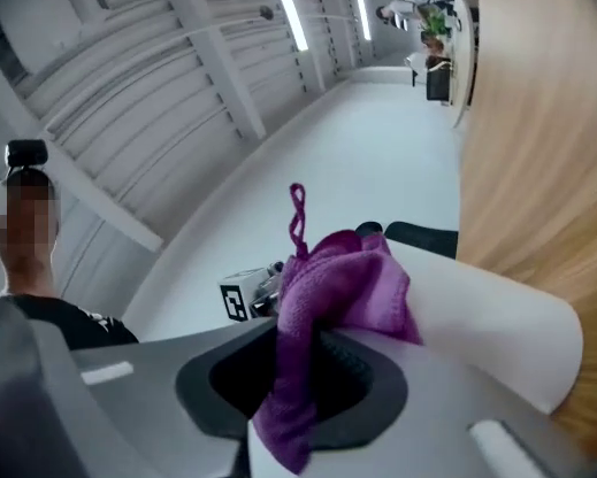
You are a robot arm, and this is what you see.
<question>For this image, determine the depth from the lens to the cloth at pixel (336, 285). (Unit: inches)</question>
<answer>Around 3.8 in.</answer>
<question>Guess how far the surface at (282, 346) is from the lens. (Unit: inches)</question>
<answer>I'd estimate 3.5 in.</answer>
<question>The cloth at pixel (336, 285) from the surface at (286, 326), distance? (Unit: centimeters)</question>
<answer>It comes to 3.6 cm.</answer>
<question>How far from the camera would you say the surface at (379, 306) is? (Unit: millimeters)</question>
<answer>I'd say 98 mm.</answer>
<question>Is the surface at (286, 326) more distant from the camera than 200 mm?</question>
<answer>No</answer>
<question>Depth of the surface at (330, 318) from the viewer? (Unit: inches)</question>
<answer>Around 3.9 in.</answer>
